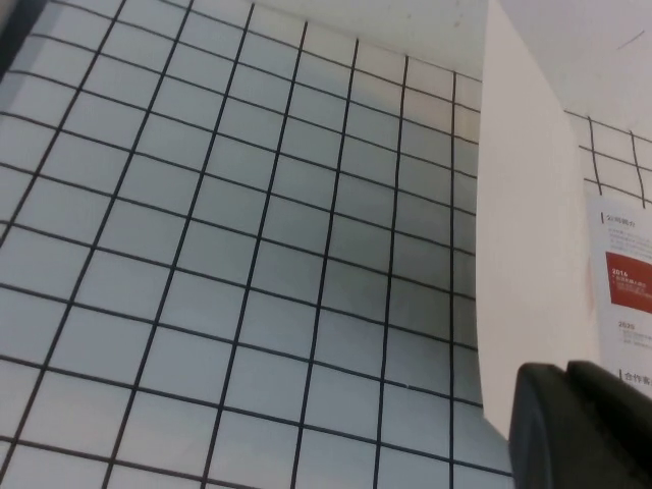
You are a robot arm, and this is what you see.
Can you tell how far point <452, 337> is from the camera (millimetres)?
Approximately 436 mm.
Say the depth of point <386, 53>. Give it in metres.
Approximately 0.586 m.
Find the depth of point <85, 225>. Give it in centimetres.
That's 39.8 cm.
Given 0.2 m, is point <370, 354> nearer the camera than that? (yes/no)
no
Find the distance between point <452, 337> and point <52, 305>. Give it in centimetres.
I get 26.3 cm.
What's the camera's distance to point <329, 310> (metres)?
Looks like 0.416 m.
